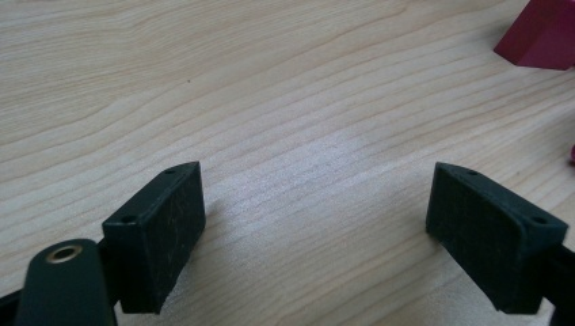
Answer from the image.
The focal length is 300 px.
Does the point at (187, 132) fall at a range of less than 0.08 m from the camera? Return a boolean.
False
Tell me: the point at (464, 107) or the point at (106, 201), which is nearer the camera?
point at (106, 201)
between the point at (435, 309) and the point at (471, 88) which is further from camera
point at (471, 88)
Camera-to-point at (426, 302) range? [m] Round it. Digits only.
0.09
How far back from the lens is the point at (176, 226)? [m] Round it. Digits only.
0.07
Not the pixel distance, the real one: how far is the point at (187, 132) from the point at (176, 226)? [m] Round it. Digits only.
0.06
